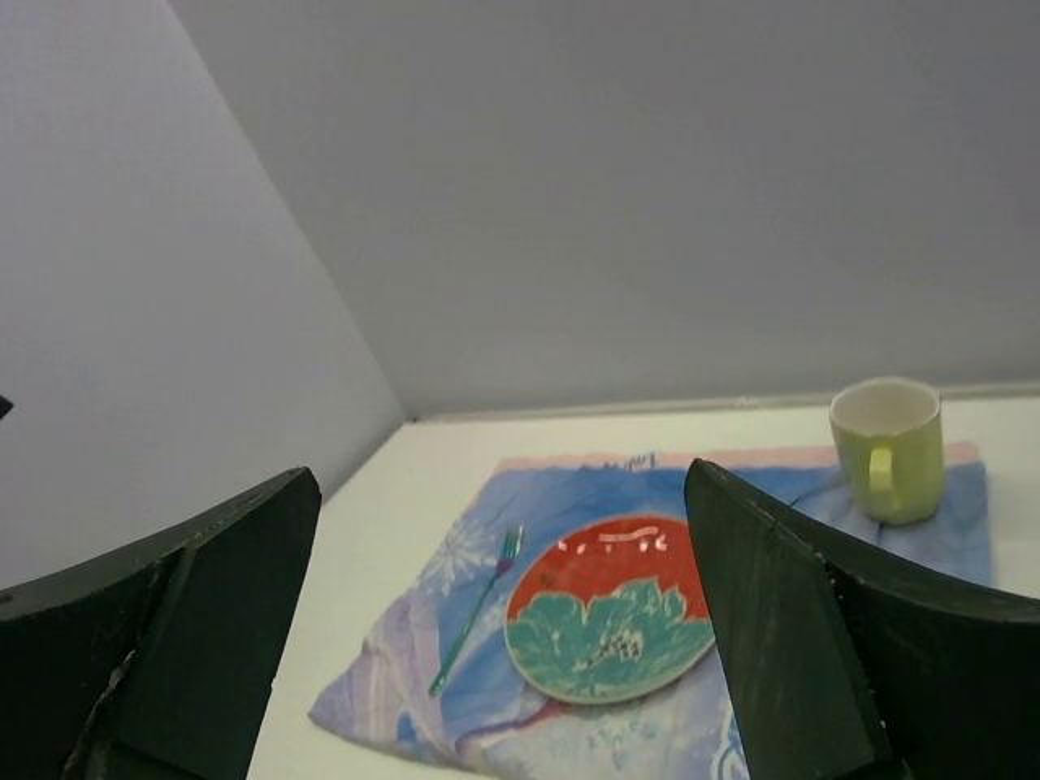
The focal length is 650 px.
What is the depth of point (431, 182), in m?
0.866
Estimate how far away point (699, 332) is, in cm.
80.4
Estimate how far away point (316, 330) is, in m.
1.054
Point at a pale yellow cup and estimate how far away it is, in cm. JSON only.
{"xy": [886, 421], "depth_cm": 53.6}
